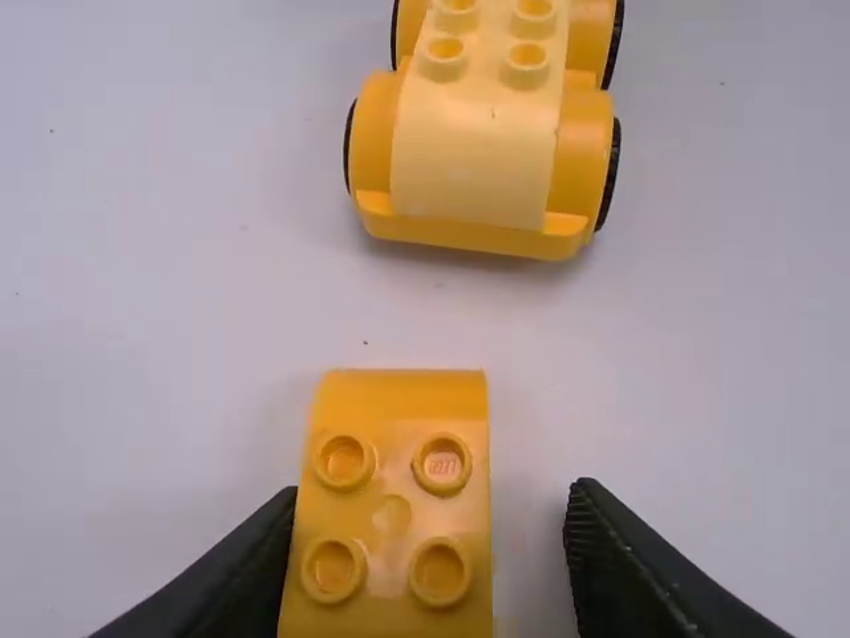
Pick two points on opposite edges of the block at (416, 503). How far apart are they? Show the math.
Physical span ≈ 3.1 cm
Opposite edges: (295, 503), (489, 503)
Span in the image = 489 - 295 = 194 px
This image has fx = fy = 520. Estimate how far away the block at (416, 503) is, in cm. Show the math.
Depth = focal length * physical span / span in the image = 520 * 3.1 / 194 = 8.3 cm
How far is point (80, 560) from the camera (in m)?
0.101
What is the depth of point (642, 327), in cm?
12.1
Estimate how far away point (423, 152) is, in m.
0.105
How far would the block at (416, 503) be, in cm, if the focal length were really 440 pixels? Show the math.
Depth = focal length * physical span / span in the image = 440 * 3.1 / 194 = 7.0 cm
